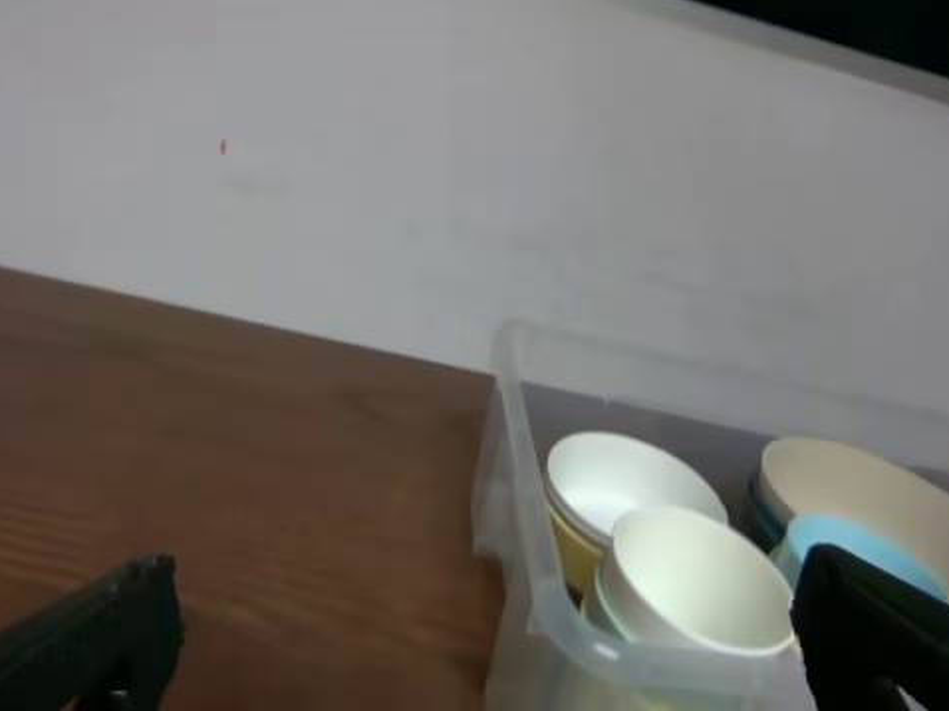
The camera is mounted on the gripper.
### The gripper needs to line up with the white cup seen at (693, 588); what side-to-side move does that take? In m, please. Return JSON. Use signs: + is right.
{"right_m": 0.096}

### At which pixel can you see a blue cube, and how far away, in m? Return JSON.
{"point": null, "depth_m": null}

